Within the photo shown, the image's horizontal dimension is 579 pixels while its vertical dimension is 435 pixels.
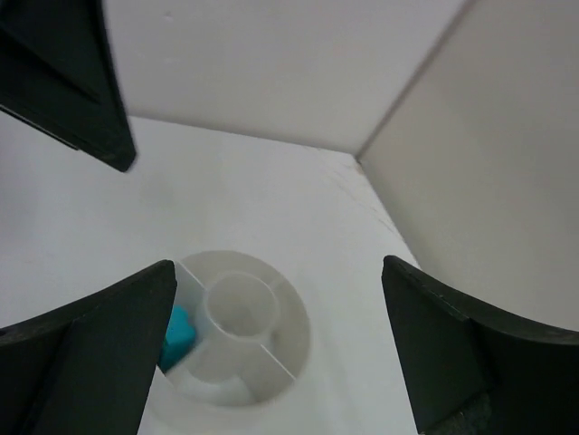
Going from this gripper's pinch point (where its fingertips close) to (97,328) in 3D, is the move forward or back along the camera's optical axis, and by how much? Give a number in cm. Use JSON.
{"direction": "back", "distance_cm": 6.0}

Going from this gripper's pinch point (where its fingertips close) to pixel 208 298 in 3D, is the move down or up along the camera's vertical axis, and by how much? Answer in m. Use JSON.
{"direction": "down", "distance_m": 0.044}

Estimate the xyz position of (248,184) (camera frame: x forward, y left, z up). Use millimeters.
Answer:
(582, 70, 58)

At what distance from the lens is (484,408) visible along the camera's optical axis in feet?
0.233

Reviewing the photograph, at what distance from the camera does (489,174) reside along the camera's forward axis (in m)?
0.539

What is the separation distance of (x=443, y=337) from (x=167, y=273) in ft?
0.332

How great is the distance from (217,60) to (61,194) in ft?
1.009

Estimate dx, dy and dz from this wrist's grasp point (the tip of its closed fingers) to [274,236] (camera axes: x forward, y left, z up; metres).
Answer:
(0.377, 0.019, -0.004)

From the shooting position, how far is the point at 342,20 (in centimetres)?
57.3

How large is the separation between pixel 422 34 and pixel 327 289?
1.589 ft

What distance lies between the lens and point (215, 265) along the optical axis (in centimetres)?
36.2

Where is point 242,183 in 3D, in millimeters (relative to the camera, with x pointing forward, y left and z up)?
(577, 79, 59)

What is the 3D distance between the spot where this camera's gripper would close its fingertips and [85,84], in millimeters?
115

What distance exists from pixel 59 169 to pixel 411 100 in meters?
0.604

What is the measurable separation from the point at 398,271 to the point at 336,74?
1.944ft

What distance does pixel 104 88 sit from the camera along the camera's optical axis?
0.161 m

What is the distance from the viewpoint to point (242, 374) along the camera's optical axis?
0.324 m

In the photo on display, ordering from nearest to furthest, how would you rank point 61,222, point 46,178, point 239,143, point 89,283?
point 89,283 < point 61,222 < point 46,178 < point 239,143

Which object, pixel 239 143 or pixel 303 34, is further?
pixel 239 143

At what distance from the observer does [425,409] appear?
10.3 cm

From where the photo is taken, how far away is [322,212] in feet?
2.008

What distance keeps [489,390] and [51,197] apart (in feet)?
1.575

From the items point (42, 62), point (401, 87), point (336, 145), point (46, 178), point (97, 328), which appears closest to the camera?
point (97, 328)

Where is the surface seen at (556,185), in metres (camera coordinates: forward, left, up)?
(0.457, -0.344, 0.045)

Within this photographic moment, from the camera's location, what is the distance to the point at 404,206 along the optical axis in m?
0.690

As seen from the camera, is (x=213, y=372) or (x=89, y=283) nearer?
(x=213, y=372)

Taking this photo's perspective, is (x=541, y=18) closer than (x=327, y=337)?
No
